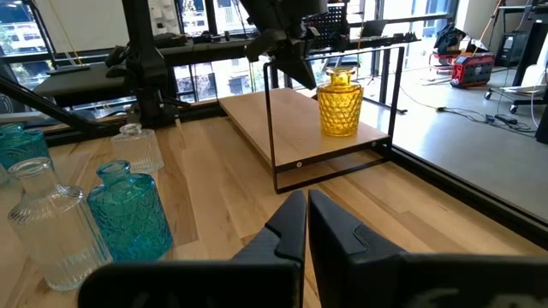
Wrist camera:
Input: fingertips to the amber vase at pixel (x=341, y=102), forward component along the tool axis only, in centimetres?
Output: 33.8 centimetres.
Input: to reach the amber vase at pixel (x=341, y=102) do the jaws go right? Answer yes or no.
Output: Yes
